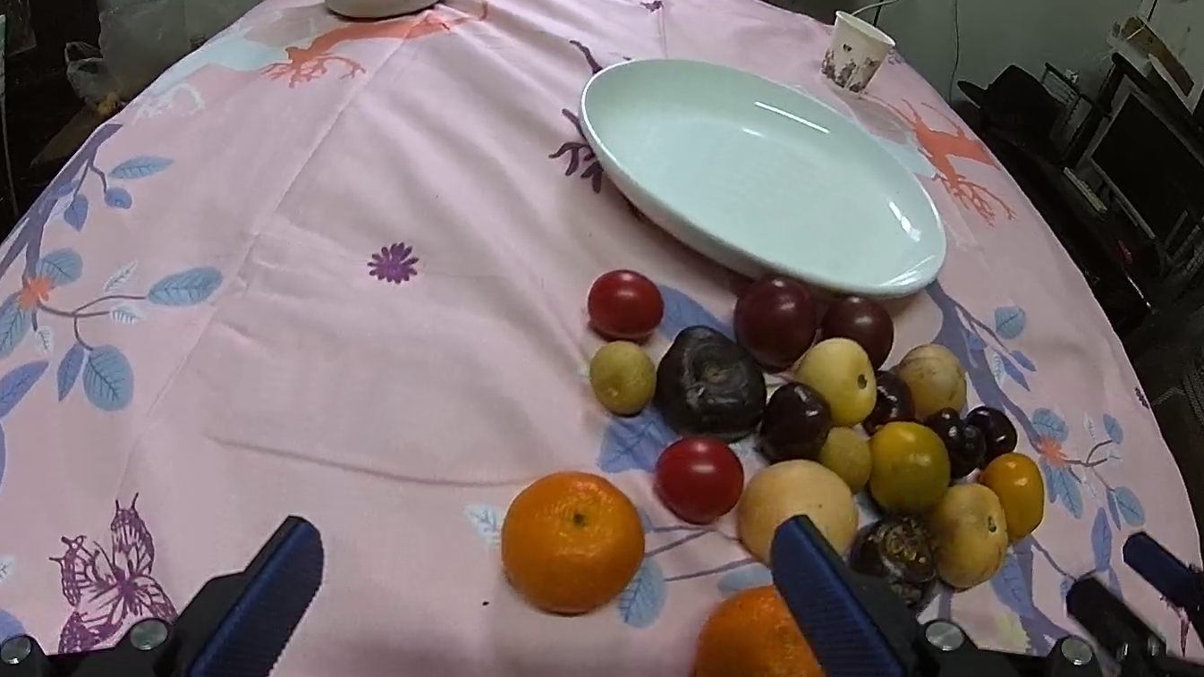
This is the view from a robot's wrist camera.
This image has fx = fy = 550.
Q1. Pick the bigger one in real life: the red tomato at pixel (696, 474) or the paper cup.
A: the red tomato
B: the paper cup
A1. B

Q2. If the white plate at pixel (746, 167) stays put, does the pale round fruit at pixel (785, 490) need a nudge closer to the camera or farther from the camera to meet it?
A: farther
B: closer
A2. A

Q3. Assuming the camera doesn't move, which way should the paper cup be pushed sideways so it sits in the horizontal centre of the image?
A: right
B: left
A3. B

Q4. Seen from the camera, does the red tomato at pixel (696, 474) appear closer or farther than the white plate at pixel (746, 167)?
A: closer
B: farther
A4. A

